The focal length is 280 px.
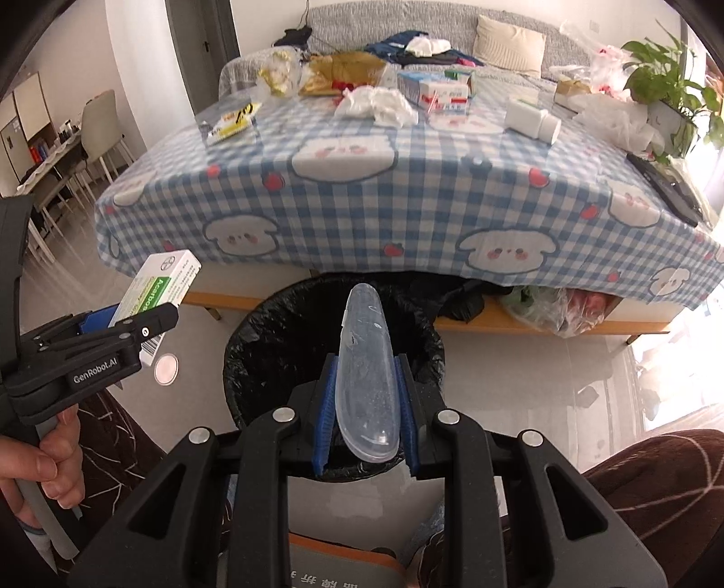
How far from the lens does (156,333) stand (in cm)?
14.2

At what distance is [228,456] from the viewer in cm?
6.0

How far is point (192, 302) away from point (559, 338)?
899 millimetres

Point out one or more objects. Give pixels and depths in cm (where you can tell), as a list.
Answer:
- black-lined bin (280, 334): 40.9 cm
- clear plastic case (367, 375)

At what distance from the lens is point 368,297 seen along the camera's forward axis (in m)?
0.160

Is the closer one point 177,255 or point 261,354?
point 177,255

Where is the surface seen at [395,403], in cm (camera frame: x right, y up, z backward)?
(1.0, -4.0, -9.7)

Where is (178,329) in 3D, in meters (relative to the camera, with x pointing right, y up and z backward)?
(-0.579, -0.106, -0.699)

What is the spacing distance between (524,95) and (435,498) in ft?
2.904

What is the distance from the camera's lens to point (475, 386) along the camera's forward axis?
1.825 feet

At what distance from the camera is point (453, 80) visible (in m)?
0.310

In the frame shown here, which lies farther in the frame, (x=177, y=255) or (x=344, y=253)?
(x=344, y=253)

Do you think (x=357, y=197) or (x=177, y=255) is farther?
(x=357, y=197)

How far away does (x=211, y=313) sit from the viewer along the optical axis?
2.197 feet

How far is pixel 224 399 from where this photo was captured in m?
0.577

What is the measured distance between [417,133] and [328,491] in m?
0.608

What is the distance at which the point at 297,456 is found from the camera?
63 millimetres

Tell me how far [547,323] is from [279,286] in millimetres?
469
